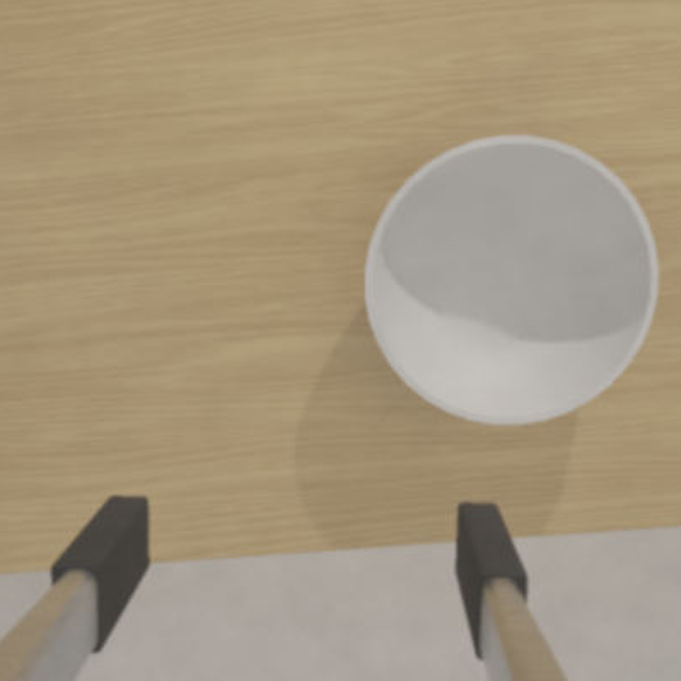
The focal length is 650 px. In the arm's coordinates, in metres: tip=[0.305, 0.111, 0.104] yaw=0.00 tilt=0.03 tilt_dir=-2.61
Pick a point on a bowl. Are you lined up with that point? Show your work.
Bowl: pixel (511, 280)
Where the gripper would land: (346, 331)
Error right in the image ≈ 0.076 m
Error up in the image ≈ 0.027 m
Image right, in the arm's axes = (cos(yaw), sin(yaw)) = (cos(0.00), sin(0.00)) = (1.000, 0.000)
Image up, in the arm's axes = (-sin(yaw), cos(yaw)) = (0.000, 1.000)
Move = error right · image right + error up · image up = 0.076 · (1.000, 0.000) + 0.027 · (0.000, 1.000) = (0.076, 0.027) m
Target = tip + move = (0.305, 0.111) + (0.076, 0.027) = (0.381, 0.138) m
Distance to move = √(0.076² + 0.027²) = 0.081 m
Lined up (within 0.02 m)? 0.081 ≥ 0.02, so no
